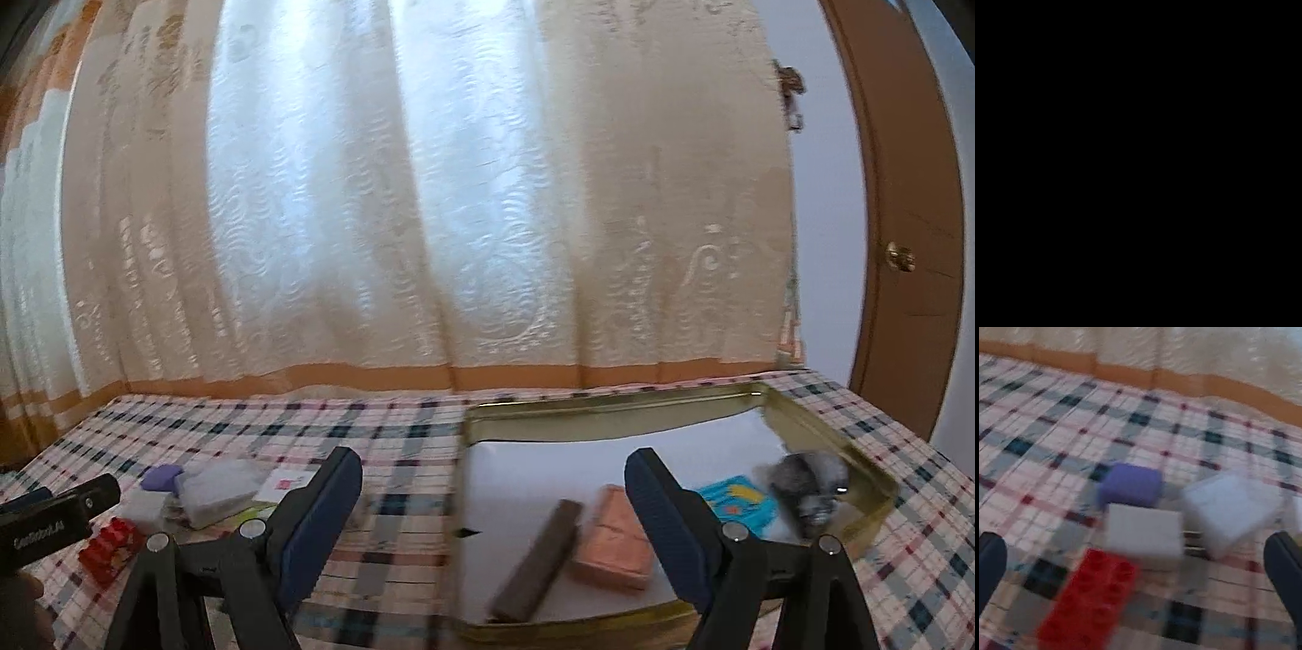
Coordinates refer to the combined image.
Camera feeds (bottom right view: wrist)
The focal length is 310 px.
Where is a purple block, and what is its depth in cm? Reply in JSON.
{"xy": [1130, 484], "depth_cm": 21.6}
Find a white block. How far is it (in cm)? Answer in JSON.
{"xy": [1143, 530], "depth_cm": 18.0}
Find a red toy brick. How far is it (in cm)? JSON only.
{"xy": [1089, 609], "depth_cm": 13.4}
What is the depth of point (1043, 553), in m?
0.180
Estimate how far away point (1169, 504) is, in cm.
23.4
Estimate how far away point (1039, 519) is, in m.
0.203
